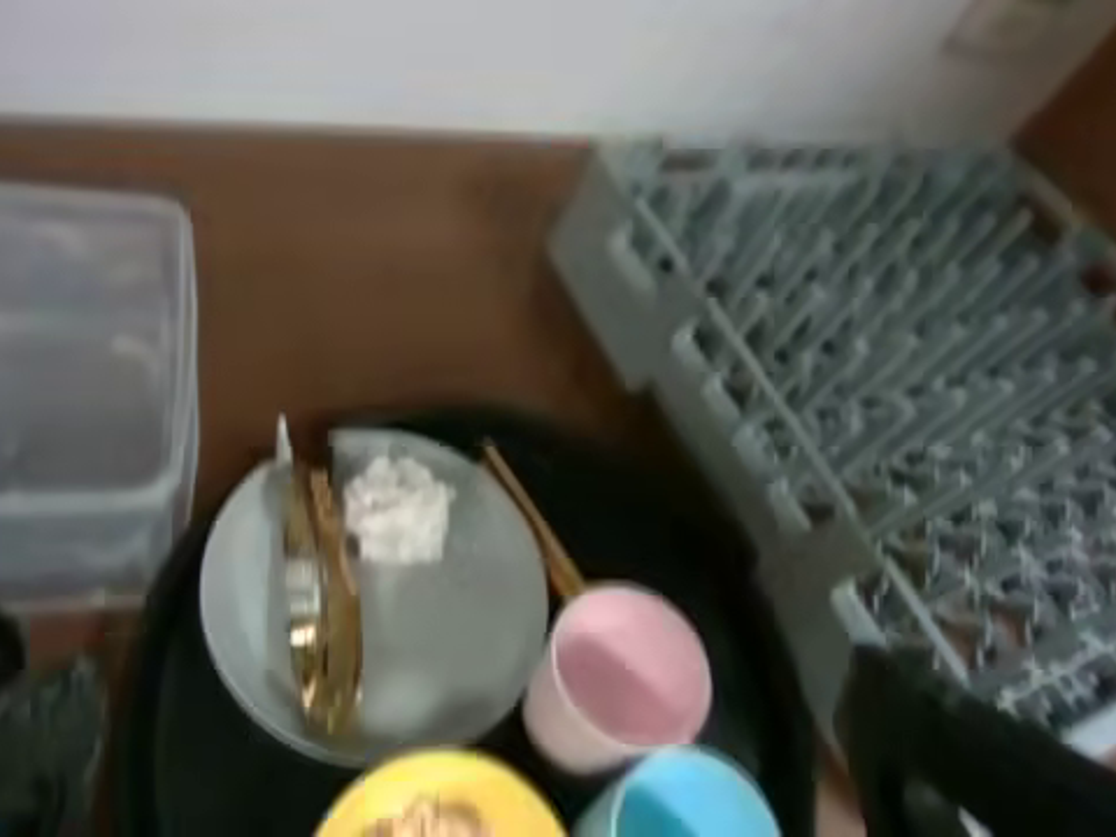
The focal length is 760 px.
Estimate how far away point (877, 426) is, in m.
0.583
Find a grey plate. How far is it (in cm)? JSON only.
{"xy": [454, 612], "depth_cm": 42.7}
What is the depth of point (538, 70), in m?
0.668
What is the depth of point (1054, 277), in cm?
70.7
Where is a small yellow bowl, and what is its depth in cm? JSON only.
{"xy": [447, 775], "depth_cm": 34.3}
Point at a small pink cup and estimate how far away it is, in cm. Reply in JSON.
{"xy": [619, 696], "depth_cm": 39.6}
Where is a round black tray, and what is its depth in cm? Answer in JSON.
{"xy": [210, 780], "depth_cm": 34.7}
